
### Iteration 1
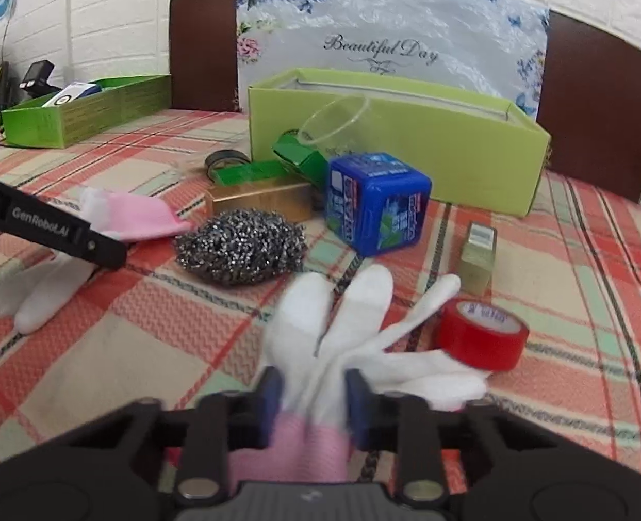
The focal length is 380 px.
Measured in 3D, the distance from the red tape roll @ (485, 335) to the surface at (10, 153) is 72 cm.
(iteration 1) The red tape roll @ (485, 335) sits 16 cm from the camera.

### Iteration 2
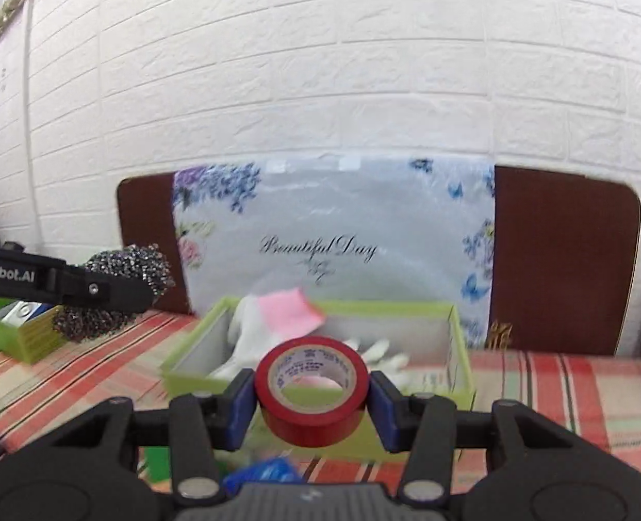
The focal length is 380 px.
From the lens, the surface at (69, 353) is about 51 cm away.
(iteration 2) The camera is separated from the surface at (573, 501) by 4 cm.
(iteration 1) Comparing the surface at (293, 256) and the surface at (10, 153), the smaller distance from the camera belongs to the surface at (293, 256).
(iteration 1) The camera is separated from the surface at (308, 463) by 11 cm.
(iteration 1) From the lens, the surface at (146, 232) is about 25 cm away.
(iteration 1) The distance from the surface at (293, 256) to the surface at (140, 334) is 10 cm.
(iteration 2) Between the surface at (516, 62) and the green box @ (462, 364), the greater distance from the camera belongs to the surface at (516, 62).
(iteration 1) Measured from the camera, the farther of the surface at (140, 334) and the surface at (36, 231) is the surface at (140, 334).
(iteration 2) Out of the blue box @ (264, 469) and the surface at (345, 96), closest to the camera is the blue box @ (264, 469).
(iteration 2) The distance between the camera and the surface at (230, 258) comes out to 58 cm.
